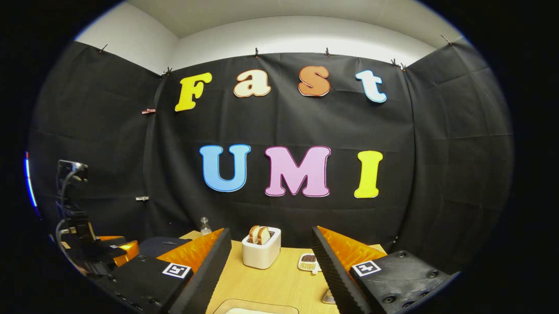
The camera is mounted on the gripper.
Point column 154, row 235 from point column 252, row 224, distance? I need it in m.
0.773
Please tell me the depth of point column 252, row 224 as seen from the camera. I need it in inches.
35.6
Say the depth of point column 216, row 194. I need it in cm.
93.8
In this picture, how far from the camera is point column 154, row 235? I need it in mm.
819
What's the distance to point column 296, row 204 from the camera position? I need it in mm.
886
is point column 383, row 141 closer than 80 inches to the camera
Yes.
